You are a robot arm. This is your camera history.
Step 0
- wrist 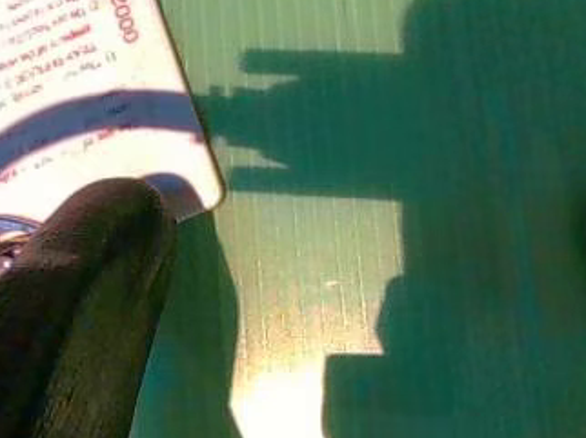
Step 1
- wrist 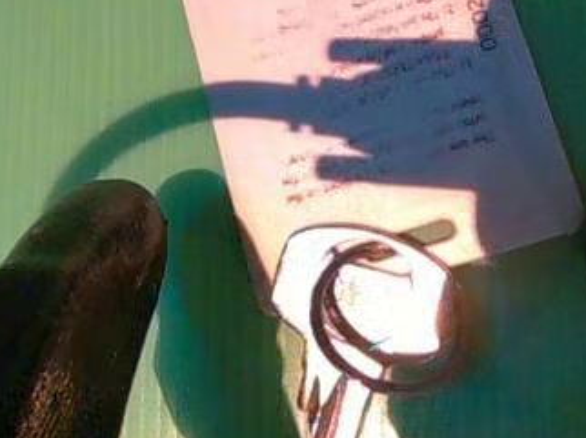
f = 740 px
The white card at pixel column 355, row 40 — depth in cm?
Approx. 11.1 cm.
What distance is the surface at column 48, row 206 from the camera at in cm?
Approx. 12.9 cm.
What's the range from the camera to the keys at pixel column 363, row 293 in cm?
Approx. 10.7 cm.
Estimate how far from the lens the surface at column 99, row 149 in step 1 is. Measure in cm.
Approx. 12.6 cm.
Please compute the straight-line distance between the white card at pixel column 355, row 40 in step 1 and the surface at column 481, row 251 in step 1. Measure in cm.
Approx. 3.7 cm.
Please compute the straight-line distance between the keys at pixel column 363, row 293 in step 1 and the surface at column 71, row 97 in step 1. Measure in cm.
Approx. 6.1 cm.
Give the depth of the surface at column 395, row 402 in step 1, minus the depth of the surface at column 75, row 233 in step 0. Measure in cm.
2.3 cm.
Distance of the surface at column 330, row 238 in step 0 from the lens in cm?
Approx. 11.3 cm.
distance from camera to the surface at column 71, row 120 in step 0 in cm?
Approx. 11.8 cm.
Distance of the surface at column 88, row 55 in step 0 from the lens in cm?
Approx. 11.8 cm.
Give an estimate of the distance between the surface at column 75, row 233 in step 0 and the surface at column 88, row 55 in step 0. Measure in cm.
Approx. 4.5 cm.
